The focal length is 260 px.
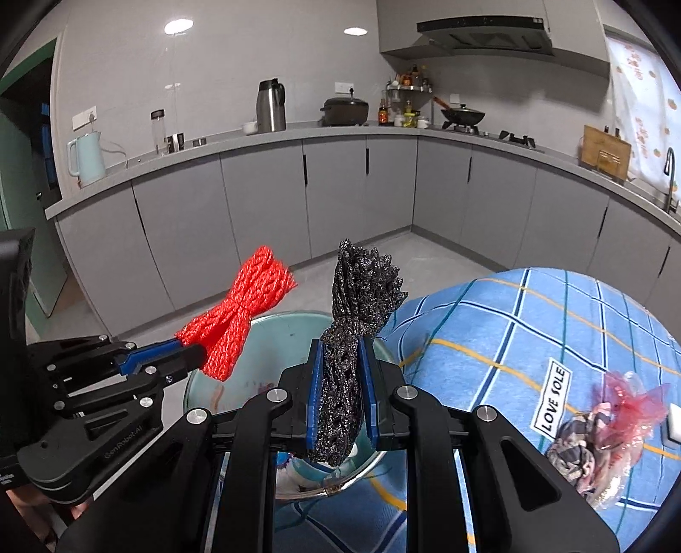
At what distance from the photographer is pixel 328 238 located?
1474mm

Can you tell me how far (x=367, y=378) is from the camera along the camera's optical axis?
3.45 inches

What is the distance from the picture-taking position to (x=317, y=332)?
0.33 m

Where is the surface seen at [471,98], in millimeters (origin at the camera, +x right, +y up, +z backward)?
(1033, 1386, -1470)

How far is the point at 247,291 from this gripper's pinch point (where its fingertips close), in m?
0.10

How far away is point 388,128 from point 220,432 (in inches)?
62.41

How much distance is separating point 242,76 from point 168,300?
1372 millimetres

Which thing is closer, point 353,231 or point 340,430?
point 340,430

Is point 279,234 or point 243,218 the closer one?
point 243,218

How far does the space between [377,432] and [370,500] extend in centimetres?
14.0

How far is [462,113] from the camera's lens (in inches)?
51.49

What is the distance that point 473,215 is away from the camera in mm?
1397

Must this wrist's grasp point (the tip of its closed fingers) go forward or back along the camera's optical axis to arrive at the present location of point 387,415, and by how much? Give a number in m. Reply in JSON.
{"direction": "back", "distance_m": 0.059}

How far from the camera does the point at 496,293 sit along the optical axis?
305 mm

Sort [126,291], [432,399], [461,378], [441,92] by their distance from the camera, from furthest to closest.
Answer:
1. [441,92]
2. [126,291]
3. [461,378]
4. [432,399]

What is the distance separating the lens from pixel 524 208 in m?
1.10

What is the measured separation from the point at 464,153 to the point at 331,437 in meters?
1.60

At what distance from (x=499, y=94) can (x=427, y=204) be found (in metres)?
1.08

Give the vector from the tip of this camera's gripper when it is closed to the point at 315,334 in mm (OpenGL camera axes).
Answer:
(-29, -35, -203)

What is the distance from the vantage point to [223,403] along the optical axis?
0.28 metres

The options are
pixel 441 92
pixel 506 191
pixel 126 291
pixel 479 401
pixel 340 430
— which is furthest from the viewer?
pixel 441 92

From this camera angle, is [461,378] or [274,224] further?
[274,224]

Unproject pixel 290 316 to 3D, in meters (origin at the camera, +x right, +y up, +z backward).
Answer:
(-0.058, -0.047, -0.322)

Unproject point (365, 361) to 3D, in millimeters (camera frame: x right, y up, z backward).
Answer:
(11, -32, -98)

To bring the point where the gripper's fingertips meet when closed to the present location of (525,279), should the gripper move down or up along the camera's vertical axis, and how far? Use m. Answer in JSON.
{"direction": "up", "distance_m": 0.036}

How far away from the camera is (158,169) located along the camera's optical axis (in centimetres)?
78.8

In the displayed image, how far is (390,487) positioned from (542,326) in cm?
25.6
